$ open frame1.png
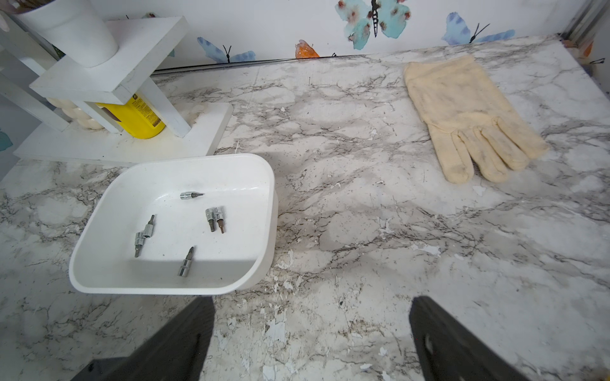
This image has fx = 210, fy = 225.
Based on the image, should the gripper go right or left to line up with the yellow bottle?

left

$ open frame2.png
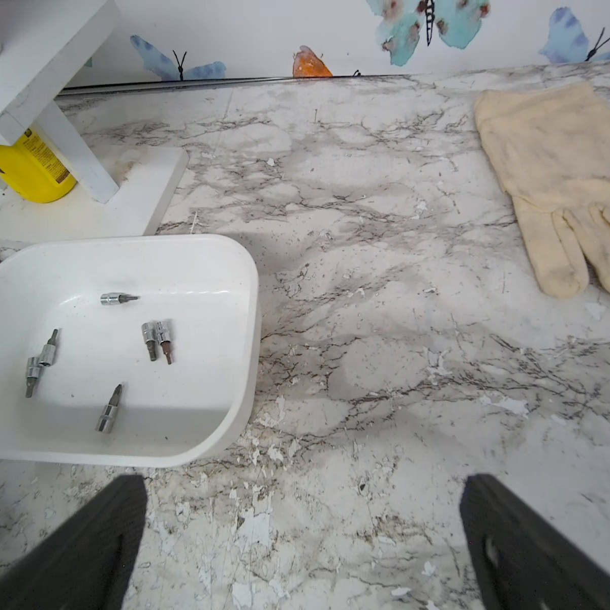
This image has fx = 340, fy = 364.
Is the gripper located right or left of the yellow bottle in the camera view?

right

